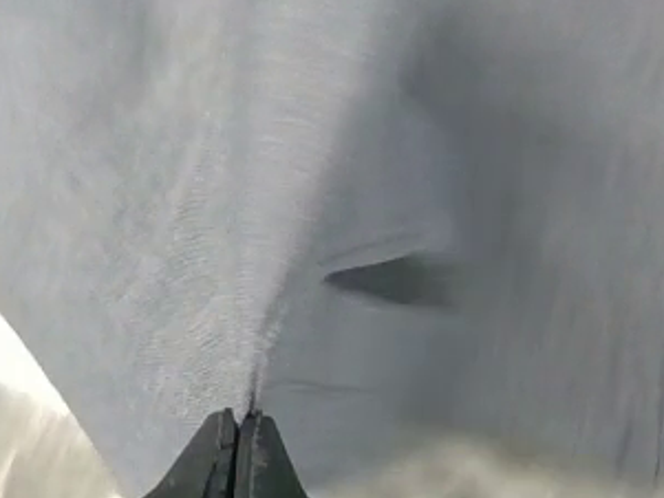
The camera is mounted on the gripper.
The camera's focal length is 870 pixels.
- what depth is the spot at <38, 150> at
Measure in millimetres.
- Looks like 291 mm.
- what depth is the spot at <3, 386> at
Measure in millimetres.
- Looks like 302 mm.
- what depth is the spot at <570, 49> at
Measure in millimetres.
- Looks like 278 mm.
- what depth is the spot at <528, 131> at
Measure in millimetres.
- Looks like 279 mm.
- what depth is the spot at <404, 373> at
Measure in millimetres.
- Looks like 279 mm.
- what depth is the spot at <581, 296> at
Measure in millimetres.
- Looks like 277 mm.
